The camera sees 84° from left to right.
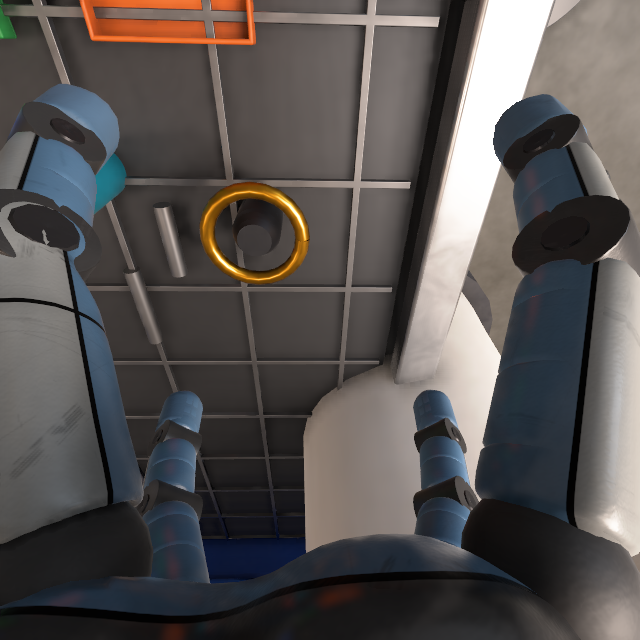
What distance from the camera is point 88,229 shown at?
0.07 m

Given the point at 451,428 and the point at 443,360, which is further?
the point at 443,360

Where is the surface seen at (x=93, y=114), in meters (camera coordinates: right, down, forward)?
(-0.055, -0.050, 0.087)

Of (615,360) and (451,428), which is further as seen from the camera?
(451,428)

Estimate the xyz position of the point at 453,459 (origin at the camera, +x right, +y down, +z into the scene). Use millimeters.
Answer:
(52, 54, 138)

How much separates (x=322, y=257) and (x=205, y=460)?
54.2 cm

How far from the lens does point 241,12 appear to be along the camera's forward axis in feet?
0.99

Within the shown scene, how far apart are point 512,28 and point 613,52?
3.472 ft

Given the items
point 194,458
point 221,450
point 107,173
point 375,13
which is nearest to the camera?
point 194,458

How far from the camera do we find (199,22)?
0.31 metres

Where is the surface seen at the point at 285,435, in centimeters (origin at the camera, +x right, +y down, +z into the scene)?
(-6.9, 23.0, 70.7)

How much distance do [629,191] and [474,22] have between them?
131.8 centimetres

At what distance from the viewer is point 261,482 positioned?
0.82 m

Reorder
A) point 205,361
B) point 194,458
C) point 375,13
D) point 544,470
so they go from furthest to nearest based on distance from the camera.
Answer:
1. point 205,361
2. point 375,13
3. point 194,458
4. point 544,470

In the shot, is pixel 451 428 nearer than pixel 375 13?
Yes

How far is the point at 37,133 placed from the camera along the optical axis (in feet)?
0.23

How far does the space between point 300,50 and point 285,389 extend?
1.554 ft

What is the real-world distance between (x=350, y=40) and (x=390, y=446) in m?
0.46

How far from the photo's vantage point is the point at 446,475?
0.13 metres

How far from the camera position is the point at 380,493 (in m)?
0.45

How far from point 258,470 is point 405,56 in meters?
0.77

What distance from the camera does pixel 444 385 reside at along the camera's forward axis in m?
0.54

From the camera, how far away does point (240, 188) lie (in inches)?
13.33
